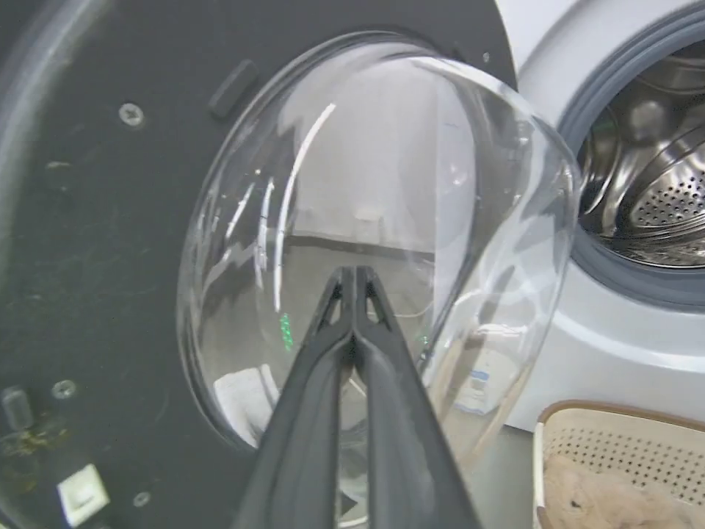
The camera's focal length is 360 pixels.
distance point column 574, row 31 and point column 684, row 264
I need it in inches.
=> Estimated: 12.3 inches.
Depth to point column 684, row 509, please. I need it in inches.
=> The depth is 15.0 inches.
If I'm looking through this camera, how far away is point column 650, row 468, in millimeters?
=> Estimated at 499 millimeters.
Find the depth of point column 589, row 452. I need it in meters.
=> Approximately 0.523 meters.
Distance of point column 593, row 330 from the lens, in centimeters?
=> Depth: 48.4 centimeters.
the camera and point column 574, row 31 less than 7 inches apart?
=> No.
